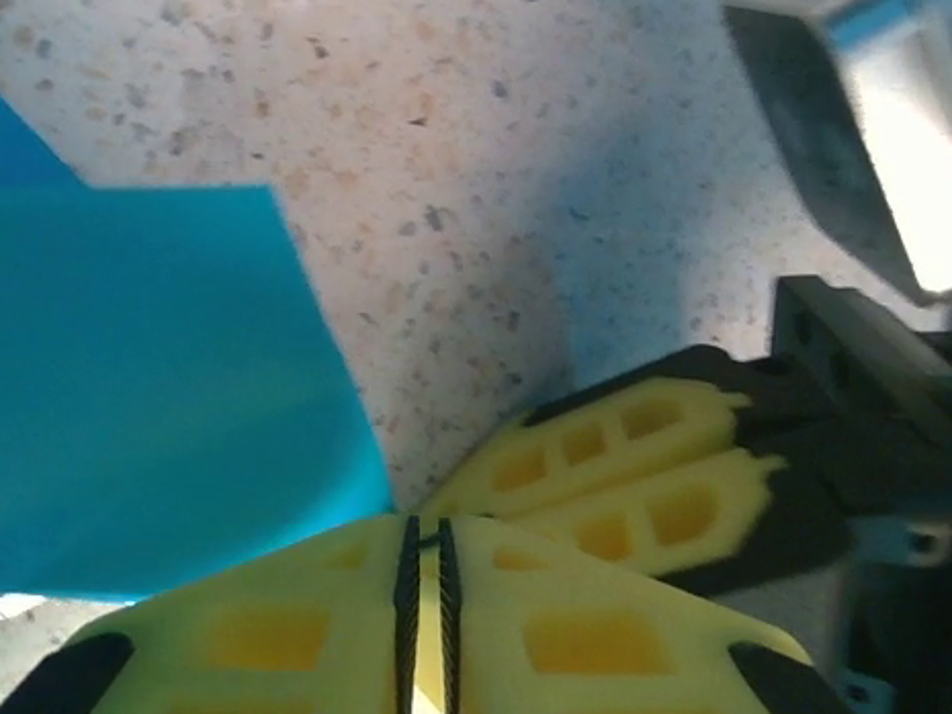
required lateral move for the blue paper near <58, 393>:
left
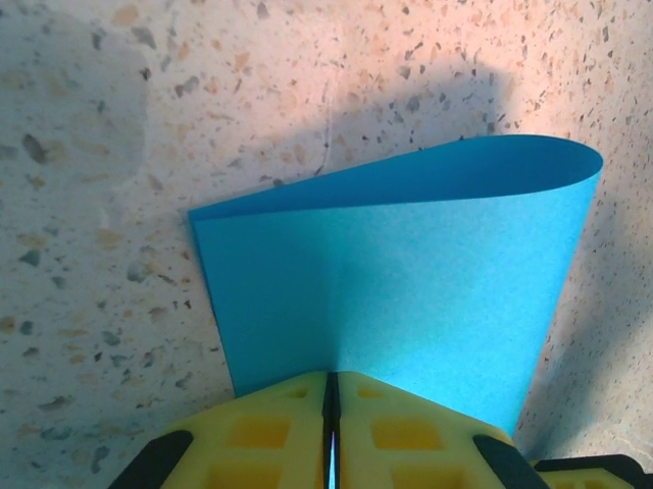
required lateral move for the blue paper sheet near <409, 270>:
right
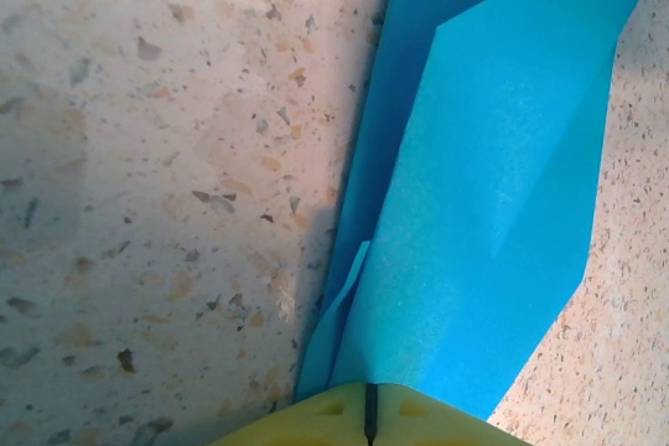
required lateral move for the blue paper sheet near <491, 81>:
right
